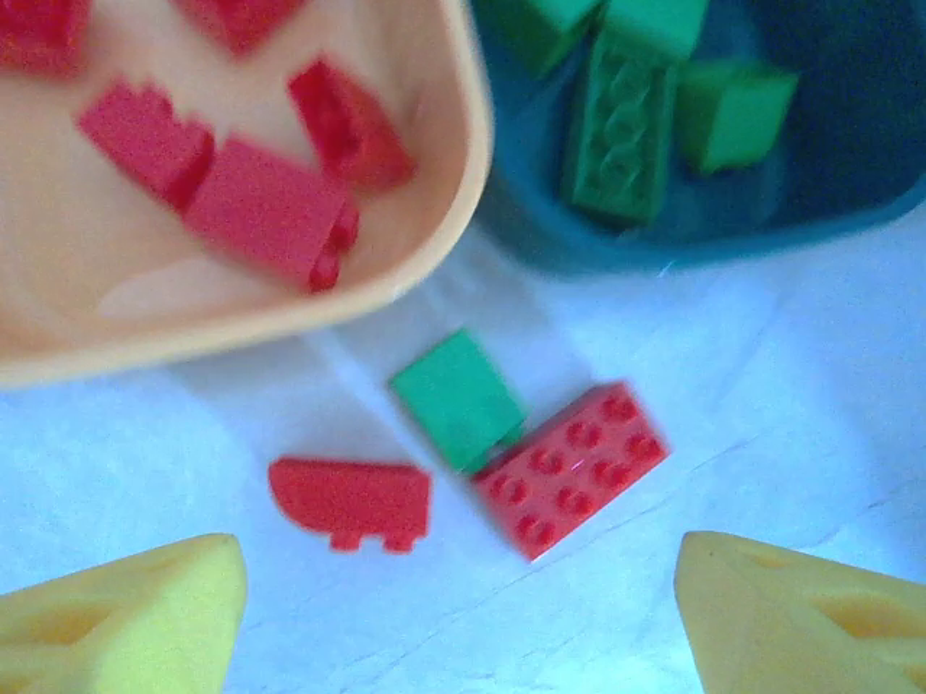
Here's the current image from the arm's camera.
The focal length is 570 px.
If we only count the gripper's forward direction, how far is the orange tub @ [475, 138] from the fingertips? Along the gripper's pointing direction, the orange tub @ [475, 138] lies ahead of the fingertips by 3.3 in.
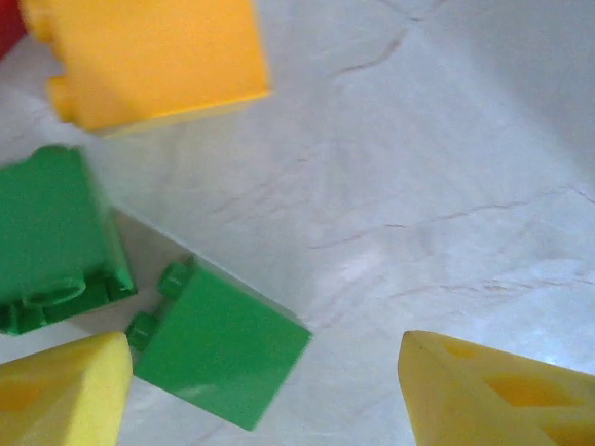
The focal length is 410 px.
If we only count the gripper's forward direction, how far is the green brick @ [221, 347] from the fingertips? Along the gripper's pointing direction, the green brick @ [221, 347] lies ahead of the fingertips by 0.3 in.
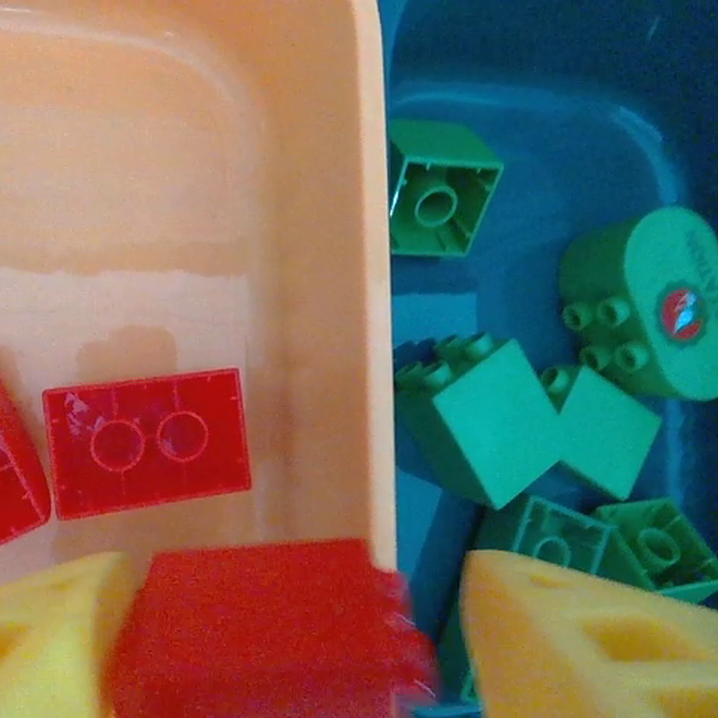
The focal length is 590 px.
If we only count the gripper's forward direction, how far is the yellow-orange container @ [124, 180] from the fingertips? Along the gripper's pointing direction, the yellow-orange container @ [124, 180] lies ahead of the fingertips by 4.4 in.
